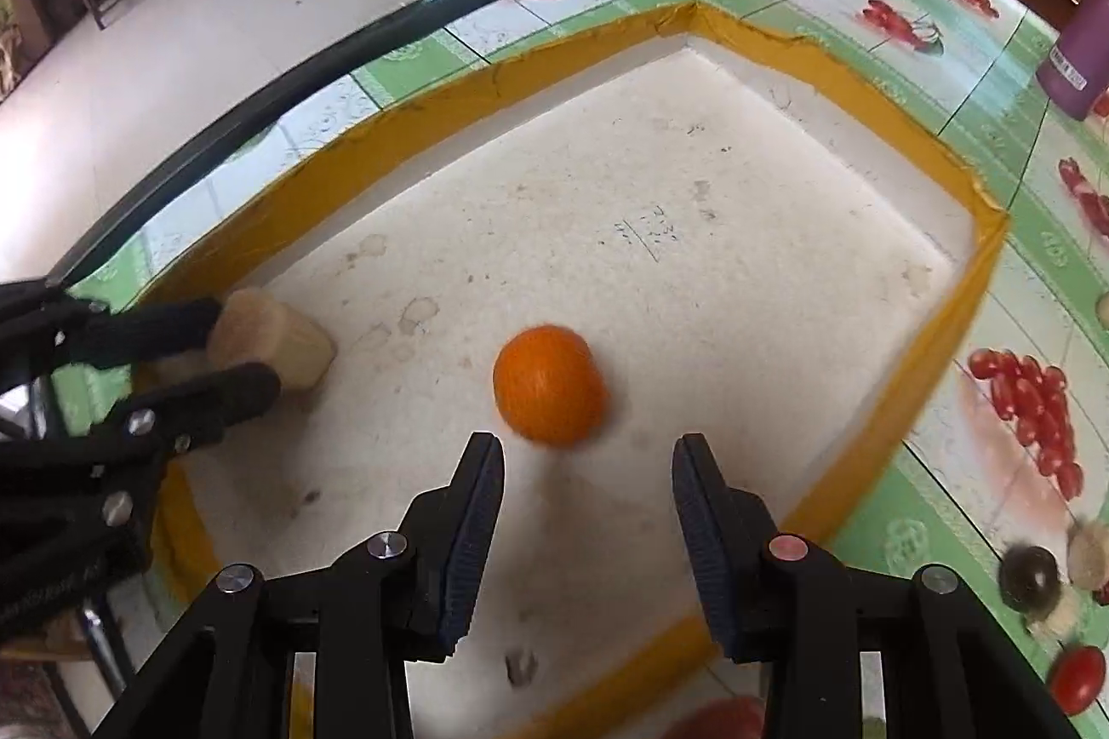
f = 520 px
[INFO] width across the orange seen at [551, 395]: 0.031 m
